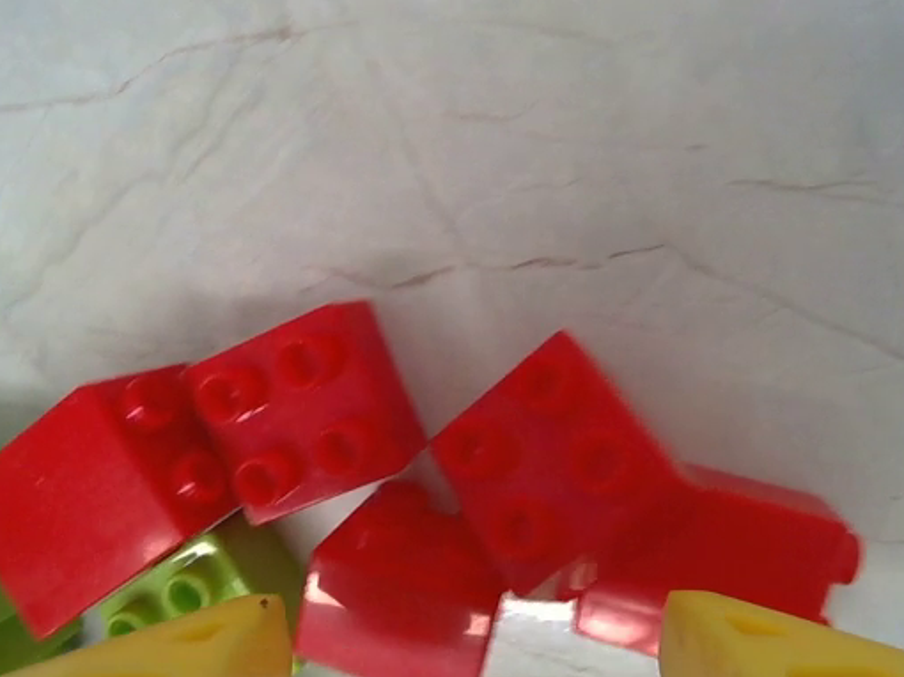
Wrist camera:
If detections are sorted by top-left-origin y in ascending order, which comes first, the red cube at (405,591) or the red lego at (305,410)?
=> the red lego
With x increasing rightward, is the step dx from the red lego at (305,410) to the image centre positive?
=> yes
